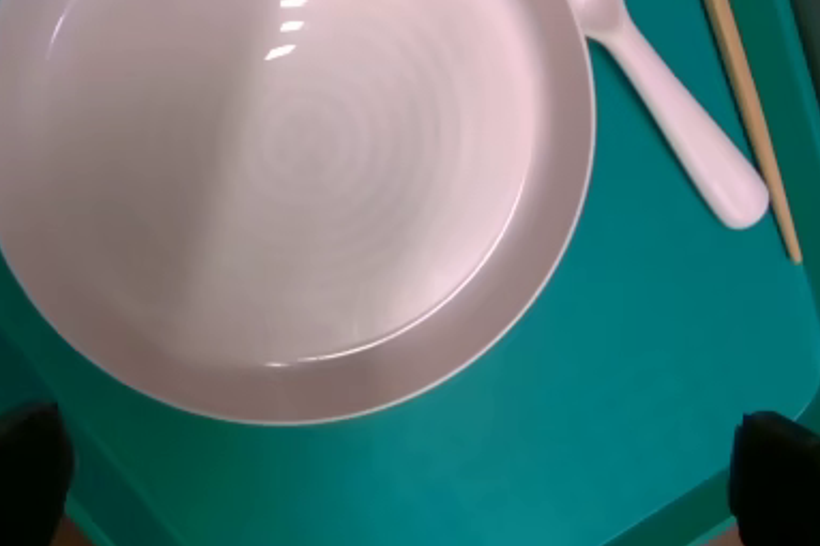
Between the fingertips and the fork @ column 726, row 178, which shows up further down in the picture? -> the fingertips
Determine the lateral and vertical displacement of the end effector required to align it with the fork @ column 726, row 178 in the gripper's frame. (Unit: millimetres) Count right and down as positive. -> [123, 39]
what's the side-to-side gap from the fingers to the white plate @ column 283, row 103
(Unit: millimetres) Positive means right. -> -37
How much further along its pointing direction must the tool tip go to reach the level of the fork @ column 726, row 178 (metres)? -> 0.168
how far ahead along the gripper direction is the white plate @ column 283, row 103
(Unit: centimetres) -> 14.2
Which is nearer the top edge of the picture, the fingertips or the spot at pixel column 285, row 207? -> the spot at pixel column 285, row 207
